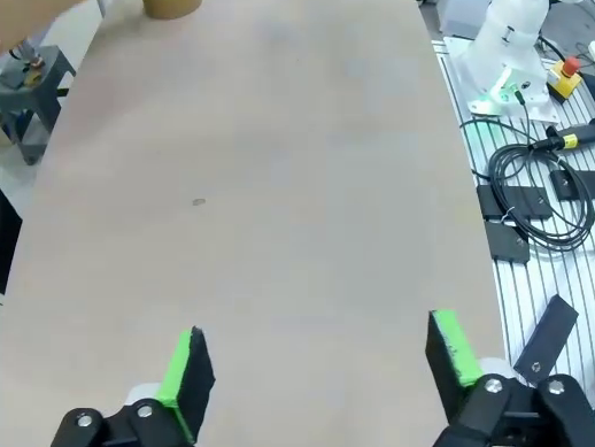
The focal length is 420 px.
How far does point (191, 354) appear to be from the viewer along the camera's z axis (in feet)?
0.416

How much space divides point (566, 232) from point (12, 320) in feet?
2.785

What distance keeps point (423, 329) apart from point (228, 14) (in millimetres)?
594

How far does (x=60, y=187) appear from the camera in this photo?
0.489 m

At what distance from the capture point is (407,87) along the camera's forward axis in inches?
23.31

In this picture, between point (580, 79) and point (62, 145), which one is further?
point (580, 79)

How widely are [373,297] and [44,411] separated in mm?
392

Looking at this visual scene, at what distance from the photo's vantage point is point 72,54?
6.360 ft

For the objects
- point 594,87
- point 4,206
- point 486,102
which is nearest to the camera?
point 4,206

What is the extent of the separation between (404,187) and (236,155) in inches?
8.57

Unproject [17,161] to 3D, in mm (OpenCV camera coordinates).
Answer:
(-1253, -270, 1554)

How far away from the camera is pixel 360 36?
64.4cm

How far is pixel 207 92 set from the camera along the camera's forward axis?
1.873ft

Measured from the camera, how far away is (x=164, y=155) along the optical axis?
517 mm

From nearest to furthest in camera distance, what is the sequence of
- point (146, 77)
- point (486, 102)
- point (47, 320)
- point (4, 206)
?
point (47, 320) → point (146, 77) → point (4, 206) → point (486, 102)

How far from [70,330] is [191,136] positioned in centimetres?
29.1

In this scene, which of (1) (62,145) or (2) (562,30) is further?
(2) (562,30)

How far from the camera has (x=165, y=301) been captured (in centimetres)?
43.2

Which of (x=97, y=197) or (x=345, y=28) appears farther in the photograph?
(x=345, y=28)

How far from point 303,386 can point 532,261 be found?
0.467 meters

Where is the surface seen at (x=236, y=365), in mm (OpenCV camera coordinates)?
(-62, 146, 407)

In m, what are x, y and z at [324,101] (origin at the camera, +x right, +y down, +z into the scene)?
(0.039, -0.172, 0.571)

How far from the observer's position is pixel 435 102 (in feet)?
1.910
